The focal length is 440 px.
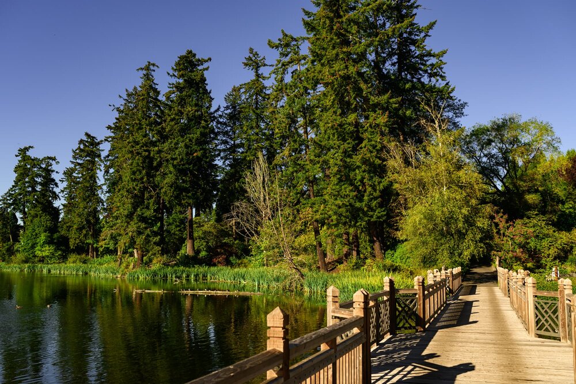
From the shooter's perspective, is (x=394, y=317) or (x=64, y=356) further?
(x=64, y=356)

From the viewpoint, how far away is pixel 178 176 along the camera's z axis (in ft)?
152

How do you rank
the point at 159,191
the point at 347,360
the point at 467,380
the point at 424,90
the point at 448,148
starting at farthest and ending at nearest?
the point at 159,191
the point at 424,90
the point at 448,148
the point at 467,380
the point at 347,360

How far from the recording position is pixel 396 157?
107 feet

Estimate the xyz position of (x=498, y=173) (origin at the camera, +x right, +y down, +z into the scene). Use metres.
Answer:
(22.40, -1.93, 46.81)

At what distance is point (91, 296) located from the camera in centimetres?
2958

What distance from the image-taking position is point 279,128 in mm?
38656

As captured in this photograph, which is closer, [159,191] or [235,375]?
[235,375]

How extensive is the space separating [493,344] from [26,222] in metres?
70.8

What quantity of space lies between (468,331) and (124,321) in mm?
15069

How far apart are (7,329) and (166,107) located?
123 ft

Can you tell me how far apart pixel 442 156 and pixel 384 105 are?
686 cm

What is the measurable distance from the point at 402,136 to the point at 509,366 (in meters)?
30.9

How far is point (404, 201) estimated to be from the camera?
35.0m

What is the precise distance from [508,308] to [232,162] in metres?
40.7

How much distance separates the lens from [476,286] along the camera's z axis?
30.4 meters

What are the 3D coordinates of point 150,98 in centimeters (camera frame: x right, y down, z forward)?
(-1588, -1075, 5084)

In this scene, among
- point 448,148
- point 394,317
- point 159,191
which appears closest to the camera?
point 394,317

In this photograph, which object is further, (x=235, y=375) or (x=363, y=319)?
(x=363, y=319)

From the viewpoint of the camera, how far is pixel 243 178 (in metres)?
48.7

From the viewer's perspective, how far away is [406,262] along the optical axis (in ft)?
111

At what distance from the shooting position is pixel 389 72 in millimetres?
39938

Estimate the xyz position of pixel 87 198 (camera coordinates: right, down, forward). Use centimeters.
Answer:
(-2727, 82, 5978)
